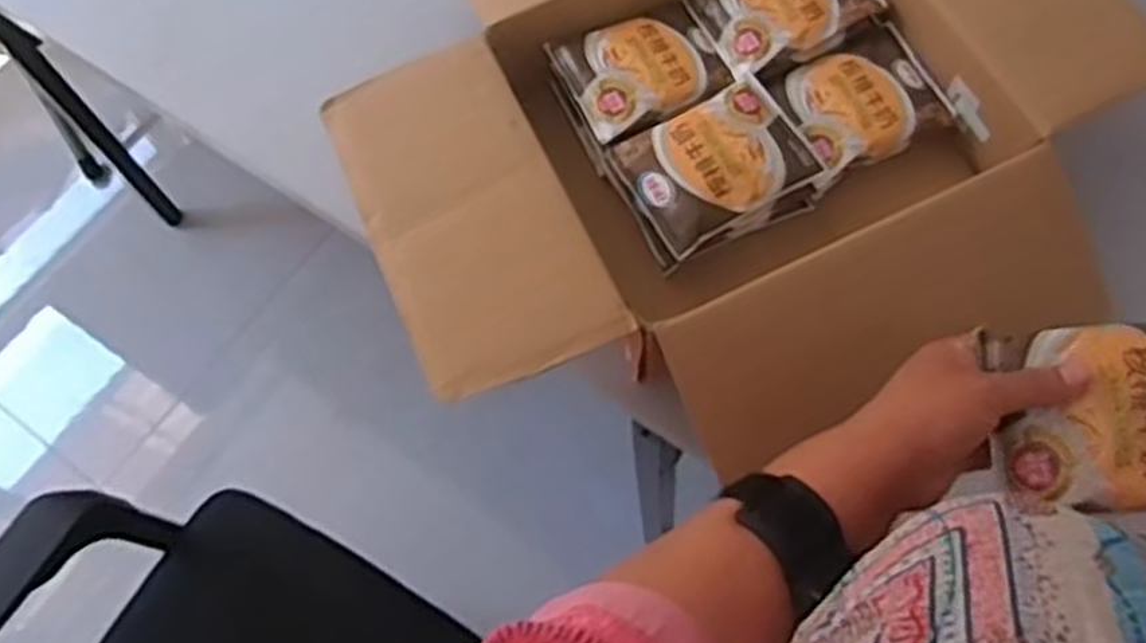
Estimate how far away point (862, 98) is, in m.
0.784
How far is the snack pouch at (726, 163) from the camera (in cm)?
75.2
